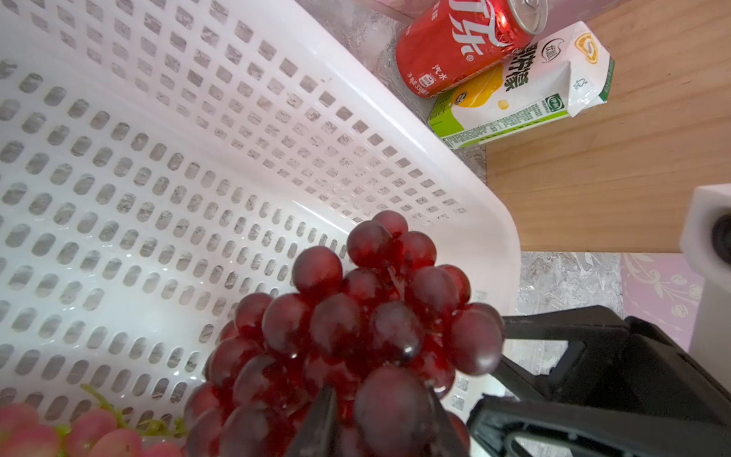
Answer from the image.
From the viewpoint of this photo, the point at (x=368, y=167) is 18.2 centimetres away.
The segment joining the point at (x=499, y=276) and the point at (x=224, y=246) has a length of 17.8 centimetres.
Looking through the camera, the point at (x=61, y=274) is about 15.9 centimetres away.
The depth of the point at (x=710, y=171) is 20.6 centimetres.
